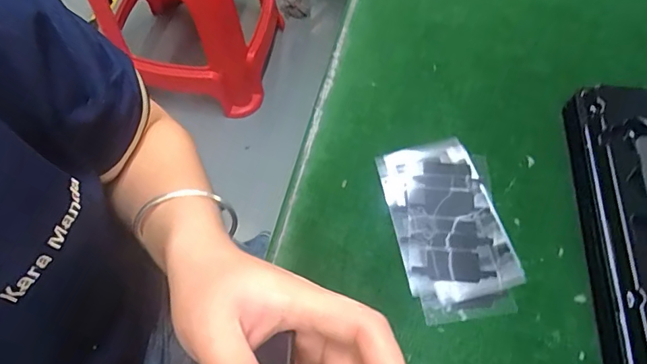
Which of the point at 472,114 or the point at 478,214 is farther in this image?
the point at 472,114

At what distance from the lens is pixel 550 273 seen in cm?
28.2

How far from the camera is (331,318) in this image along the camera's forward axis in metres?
0.188

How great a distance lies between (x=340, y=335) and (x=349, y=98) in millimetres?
198

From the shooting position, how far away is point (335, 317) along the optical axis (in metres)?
0.187

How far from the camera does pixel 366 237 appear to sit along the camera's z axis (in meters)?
0.291

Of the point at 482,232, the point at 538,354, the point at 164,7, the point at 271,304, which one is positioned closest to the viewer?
the point at 271,304

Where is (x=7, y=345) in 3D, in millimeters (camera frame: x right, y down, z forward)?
(-165, 85, 237)

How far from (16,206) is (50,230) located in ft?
0.073

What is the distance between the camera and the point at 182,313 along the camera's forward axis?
205 millimetres

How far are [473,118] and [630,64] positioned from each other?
0.138 m

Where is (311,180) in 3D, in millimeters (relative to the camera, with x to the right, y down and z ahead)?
(-8, -1, 310)

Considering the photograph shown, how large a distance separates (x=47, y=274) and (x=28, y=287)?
1.0 centimetres

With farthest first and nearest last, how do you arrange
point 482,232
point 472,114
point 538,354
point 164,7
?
point 164,7, point 472,114, point 482,232, point 538,354

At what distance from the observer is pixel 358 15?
1.255ft

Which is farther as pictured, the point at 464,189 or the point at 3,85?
the point at 464,189

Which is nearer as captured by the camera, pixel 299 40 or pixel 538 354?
pixel 538 354

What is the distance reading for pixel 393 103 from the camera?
34.2 cm

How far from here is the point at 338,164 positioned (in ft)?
1.038

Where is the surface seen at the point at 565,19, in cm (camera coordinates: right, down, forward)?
(20.1, -13.4, 37.6)

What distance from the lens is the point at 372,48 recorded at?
0.366 m

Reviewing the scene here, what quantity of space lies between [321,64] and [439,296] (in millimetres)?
1269

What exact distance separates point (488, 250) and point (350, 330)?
0.453 feet
